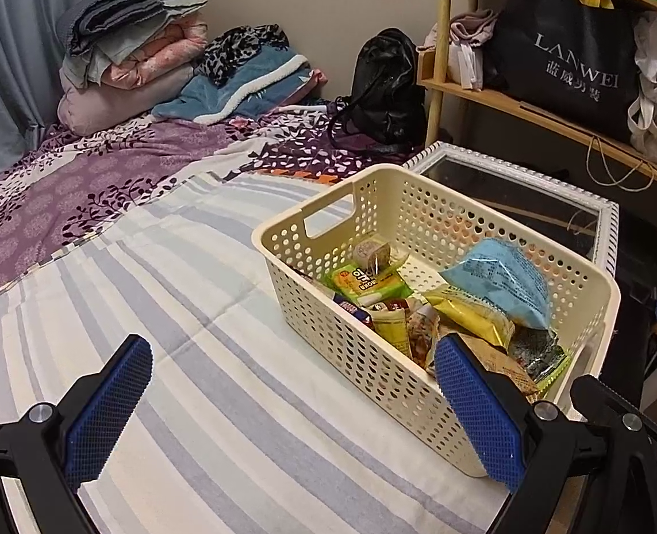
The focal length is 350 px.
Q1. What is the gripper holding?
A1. Nothing

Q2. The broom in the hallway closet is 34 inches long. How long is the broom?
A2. The broom is 34 inches long.

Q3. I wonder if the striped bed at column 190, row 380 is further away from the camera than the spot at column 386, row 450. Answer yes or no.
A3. Yes

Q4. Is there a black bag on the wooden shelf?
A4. Yes, a black bag is on the wooden shelf.

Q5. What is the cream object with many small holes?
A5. A plastic basket

